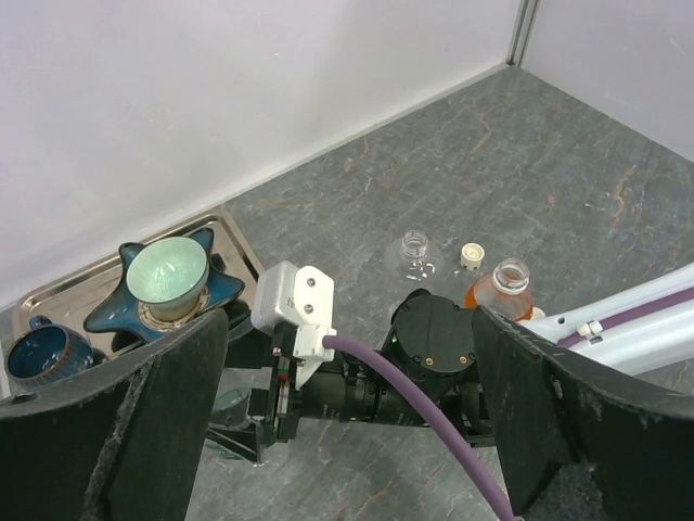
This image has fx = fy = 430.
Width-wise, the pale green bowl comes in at 10.6 cm.
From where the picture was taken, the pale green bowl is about 60.0 cm away.
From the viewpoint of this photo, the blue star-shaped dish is 57.6 cm away.
